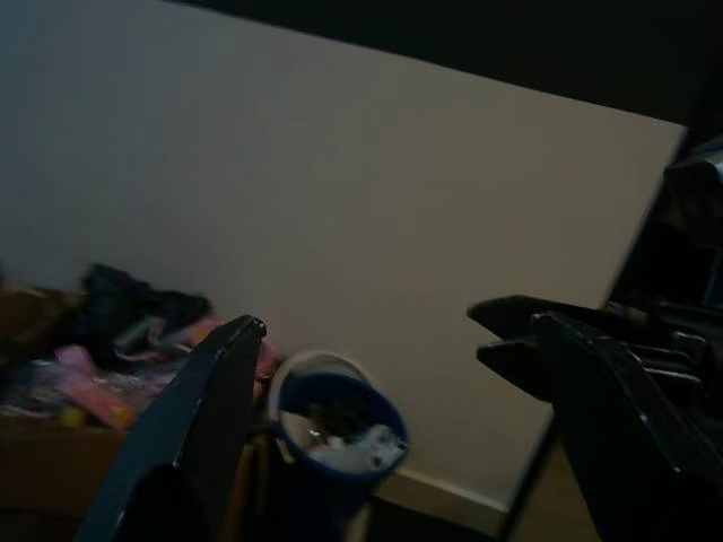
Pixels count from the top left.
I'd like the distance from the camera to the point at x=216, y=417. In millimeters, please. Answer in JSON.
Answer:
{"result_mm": 75}
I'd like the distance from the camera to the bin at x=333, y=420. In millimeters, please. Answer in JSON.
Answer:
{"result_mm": 986}
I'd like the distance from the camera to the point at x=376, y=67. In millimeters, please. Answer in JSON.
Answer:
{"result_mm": 887}
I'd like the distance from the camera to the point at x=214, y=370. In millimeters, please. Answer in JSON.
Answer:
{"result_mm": 80}
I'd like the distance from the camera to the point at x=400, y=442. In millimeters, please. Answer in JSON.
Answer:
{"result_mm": 946}
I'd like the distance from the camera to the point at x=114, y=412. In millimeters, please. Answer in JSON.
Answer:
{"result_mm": 783}
